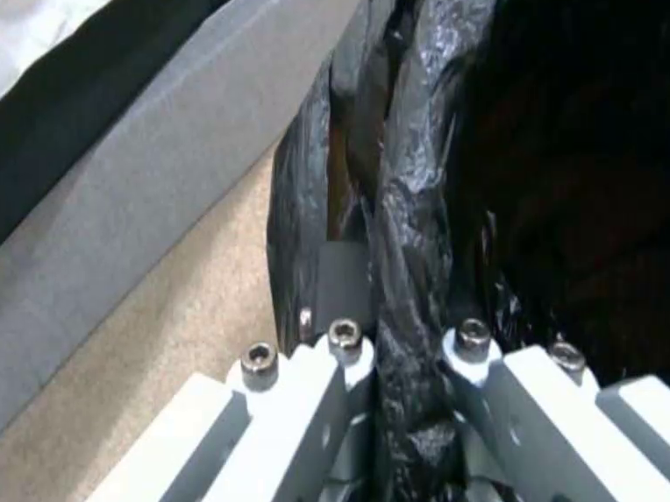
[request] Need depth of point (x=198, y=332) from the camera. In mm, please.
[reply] About 544 mm
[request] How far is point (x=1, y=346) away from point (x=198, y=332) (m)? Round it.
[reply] About 0.20 m
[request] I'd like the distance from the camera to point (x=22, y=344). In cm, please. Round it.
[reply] About 48 cm
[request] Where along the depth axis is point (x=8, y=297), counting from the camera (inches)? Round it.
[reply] About 17 in
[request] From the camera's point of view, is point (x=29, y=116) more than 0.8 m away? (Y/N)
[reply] N
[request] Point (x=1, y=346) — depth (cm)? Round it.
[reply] About 46 cm
